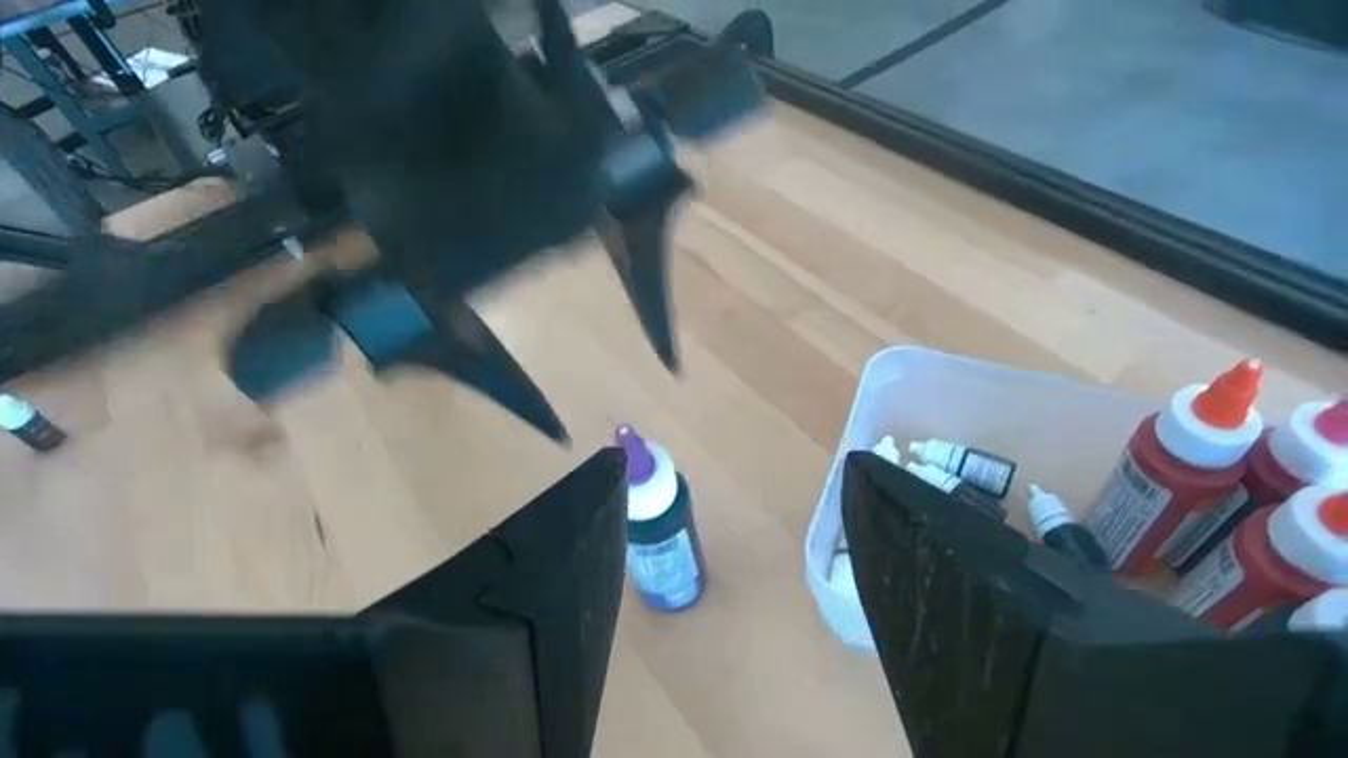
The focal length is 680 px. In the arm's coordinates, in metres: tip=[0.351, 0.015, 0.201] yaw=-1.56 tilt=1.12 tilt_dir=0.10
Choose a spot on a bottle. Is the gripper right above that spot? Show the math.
Bottle: at (658, 529)
Going straight down, the gripper lands: below the picture
Gap right in the picture ≈ -0.039 m
Gap up in the picture ≈ 0.073 m
Picture right, in the arm's axes = (cos(yaw), sin(yaw)) = (cos(-1.56), sin(-1.56)) = (0.011, -1.000)
Picture up, in the arm's axes = (-sin(yaw), cos(yaw)) = (1.000, 0.011)
Move = gap right × picture right + gap up × picture up = -0.039 × (0.011, -1.000) + 0.073 × (1.000, 0.011) = (0.073, 0.040) m
Goal = tip + move = (0.351, 0.015) + (0.073, 0.040) = (0.424, 0.055) m
Distance to move = √(0.073² + 0.040²) = 0.083 m
Lined up (within 0.02 m)? 0.083 ≥ 0.02, so no
